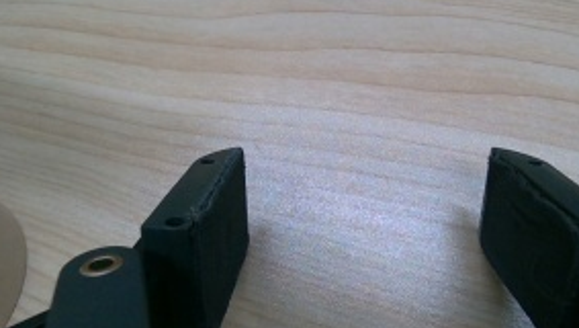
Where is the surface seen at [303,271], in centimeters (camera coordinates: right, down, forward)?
(0.4, 2.5, 10.4)

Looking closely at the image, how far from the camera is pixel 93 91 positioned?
13.7 centimetres

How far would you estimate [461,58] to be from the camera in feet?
0.433

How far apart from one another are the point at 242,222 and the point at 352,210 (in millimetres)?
29

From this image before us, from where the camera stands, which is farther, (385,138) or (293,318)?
(385,138)

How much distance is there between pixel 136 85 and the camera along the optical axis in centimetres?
13.7

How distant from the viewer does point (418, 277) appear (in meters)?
0.101

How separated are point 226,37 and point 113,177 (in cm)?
5.6

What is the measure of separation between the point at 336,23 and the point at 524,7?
6.3 cm

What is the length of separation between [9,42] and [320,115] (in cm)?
10.5

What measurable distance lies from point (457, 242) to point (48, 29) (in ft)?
0.469

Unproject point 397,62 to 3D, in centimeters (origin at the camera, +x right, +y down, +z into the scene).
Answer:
(3.3, -3.1, 13.3)

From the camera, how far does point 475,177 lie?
11.2cm

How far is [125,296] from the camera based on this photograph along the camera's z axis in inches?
2.29

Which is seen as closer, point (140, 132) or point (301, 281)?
point (301, 281)

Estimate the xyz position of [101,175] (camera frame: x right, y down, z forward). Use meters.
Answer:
(-0.049, 0.003, 0.122)

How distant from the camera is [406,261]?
10.3 cm

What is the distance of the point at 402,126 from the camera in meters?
0.122

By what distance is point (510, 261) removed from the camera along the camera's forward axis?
0.259 feet

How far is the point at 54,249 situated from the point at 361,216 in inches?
2.97
